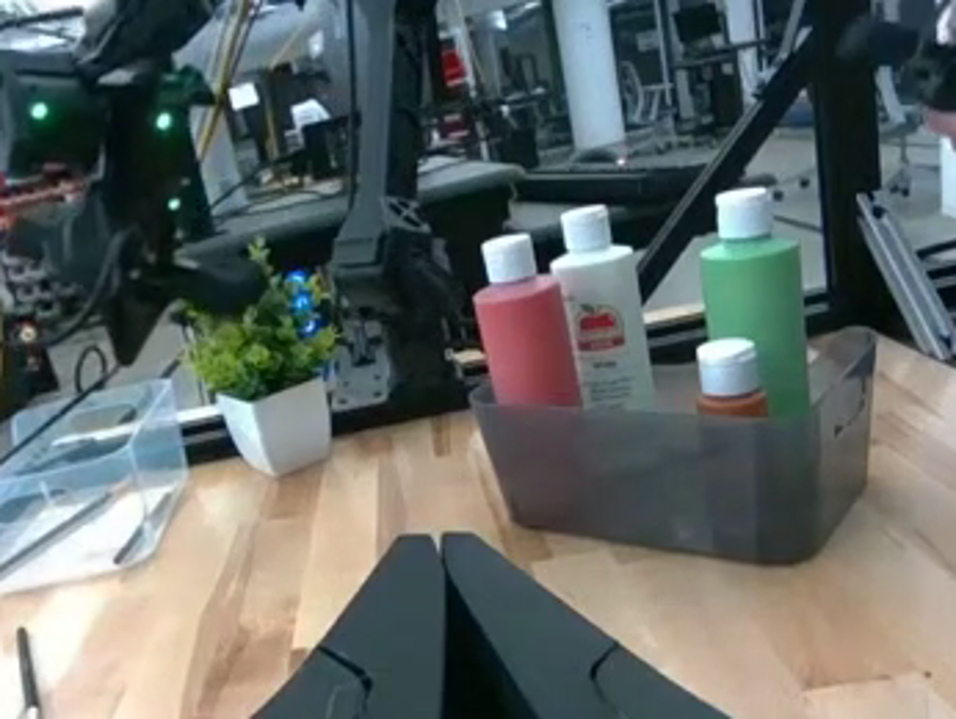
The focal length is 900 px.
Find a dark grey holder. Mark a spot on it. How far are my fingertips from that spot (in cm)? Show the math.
Where the fingertips would meet: at (439, 568), depth ≈ 11.0 cm
Dark grey holder: at (730, 488), depth ≈ 43.3 cm
Forward = object depth − fingertip depth = 43.3 − 11.0 = 32.3 cm
Right of the fingertips ≈ 17.2 cm
Down from the fingertips ≈ 1.8 cm
Straight-line distance = √(forward² + right² + down²) = √(32.3² + 17.2² + 1.8²) = 36.6 cm
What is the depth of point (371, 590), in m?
0.089
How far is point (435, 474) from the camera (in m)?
0.647
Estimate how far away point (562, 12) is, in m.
4.103
